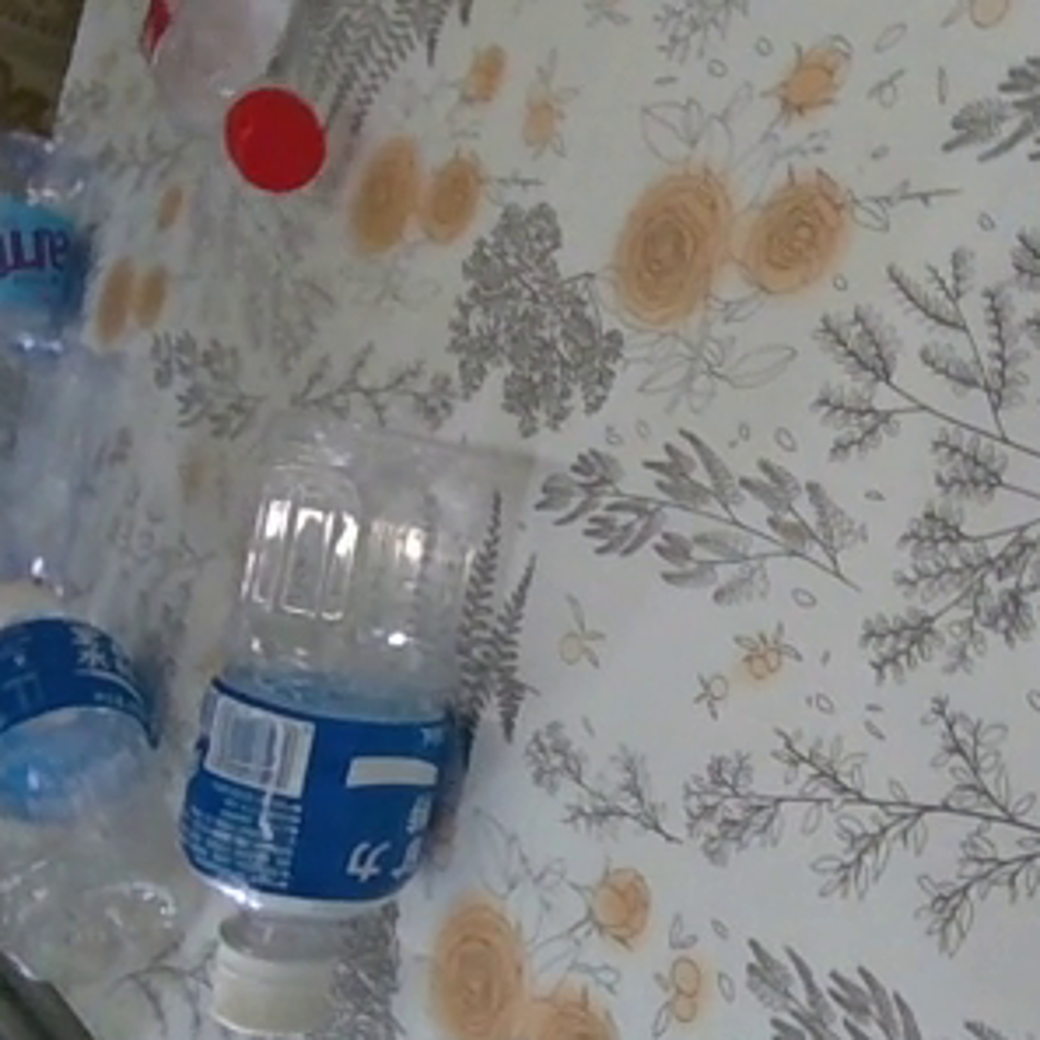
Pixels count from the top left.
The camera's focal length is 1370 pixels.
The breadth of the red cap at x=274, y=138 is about 3 cm.
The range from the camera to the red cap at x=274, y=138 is 45 cm.
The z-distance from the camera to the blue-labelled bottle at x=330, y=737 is 34 cm.
